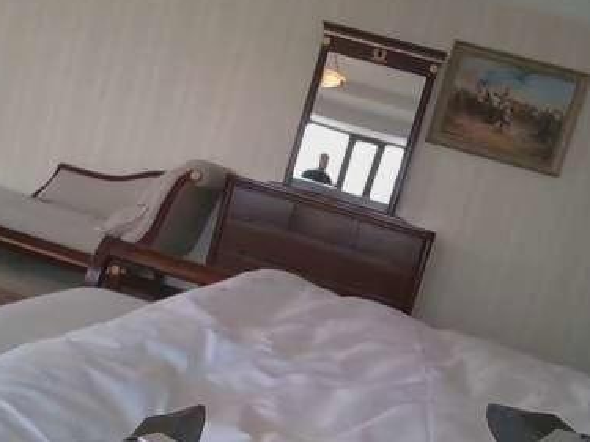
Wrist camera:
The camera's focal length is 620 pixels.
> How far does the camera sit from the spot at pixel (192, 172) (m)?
3.06m
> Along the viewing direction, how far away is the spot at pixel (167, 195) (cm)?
307cm
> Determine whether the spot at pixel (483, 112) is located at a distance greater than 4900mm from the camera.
no
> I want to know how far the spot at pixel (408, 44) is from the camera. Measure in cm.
353cm
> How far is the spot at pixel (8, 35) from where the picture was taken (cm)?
391cm
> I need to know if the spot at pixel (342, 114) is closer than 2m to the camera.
no
